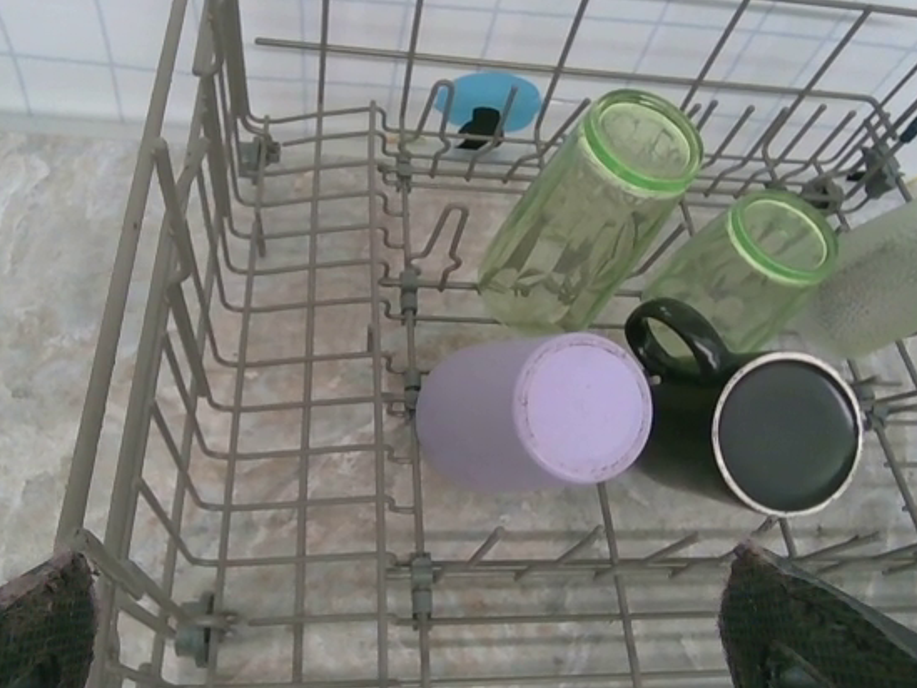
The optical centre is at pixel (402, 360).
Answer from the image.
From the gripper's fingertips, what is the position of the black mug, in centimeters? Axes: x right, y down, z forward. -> [17.0, 0.1, 21.4]
